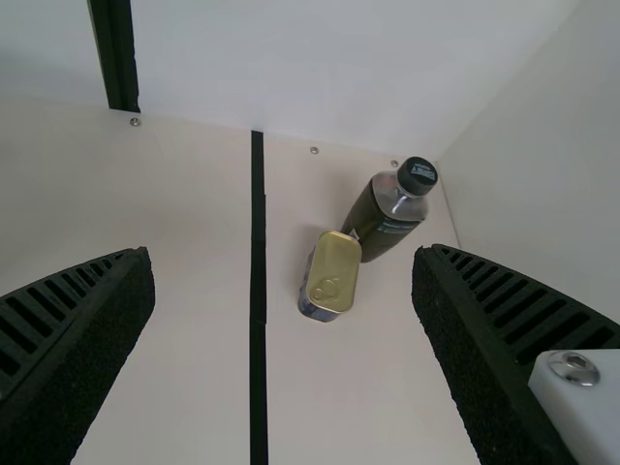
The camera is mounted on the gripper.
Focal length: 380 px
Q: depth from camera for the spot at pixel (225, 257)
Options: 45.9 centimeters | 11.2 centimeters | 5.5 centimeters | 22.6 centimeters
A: 45.9 centimeters
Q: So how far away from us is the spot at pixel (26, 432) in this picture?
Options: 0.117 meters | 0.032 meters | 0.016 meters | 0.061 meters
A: 0.061 meters
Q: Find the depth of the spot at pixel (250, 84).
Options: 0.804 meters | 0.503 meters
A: 0.503 meters
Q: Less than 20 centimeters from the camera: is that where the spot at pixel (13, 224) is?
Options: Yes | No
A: No
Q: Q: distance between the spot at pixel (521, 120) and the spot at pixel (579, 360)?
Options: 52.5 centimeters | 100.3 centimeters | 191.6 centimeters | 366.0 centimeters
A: 52.5 centimeters
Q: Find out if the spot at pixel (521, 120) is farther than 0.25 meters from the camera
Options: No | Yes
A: Yes
